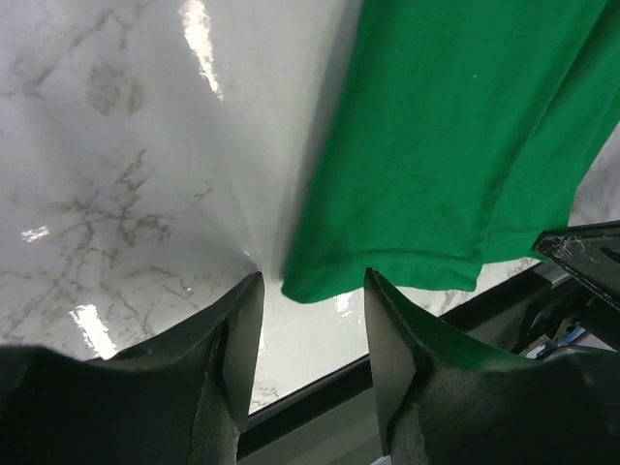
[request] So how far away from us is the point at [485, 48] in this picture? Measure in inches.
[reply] around 5.4 inches
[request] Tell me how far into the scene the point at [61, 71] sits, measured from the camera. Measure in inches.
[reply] around 3.4 inches
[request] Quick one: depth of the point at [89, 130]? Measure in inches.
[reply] around 3.8 inches
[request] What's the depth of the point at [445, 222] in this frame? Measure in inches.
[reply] around 7.0 inches
